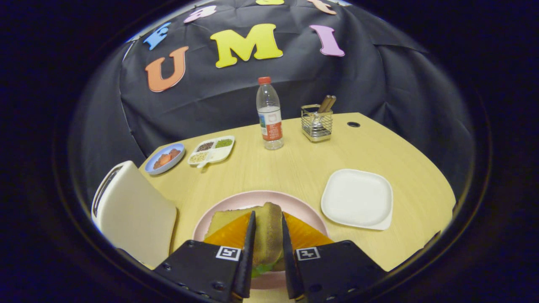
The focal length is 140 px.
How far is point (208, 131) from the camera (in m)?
0.696
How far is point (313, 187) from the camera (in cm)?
25.4
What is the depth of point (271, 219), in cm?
12.2
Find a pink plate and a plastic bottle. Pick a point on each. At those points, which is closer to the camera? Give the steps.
Pink plate: at (244, 200), depth: about 23.3 cm
Plastic bottle: at (268, 105), depth: about 32.7 cm
Compare the depths: 23.3 < 32.7
Closer to the camera: pink plate
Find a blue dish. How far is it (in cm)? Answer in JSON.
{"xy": [178, 147], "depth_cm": 48.0}
